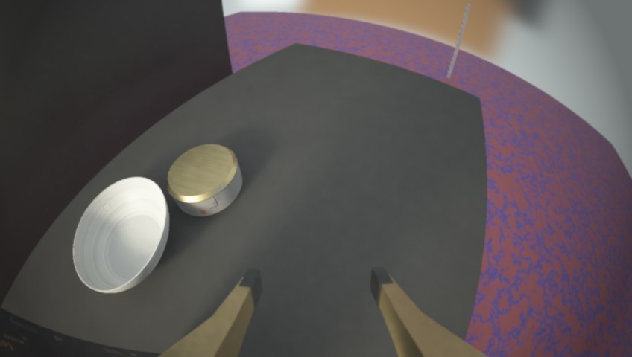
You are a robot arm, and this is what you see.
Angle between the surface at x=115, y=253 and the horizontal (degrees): 0
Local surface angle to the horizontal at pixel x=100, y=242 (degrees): 45
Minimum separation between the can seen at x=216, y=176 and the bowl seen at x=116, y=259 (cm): 0.8
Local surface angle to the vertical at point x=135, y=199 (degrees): 41
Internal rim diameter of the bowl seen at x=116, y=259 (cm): 13.0
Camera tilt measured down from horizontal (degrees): 49
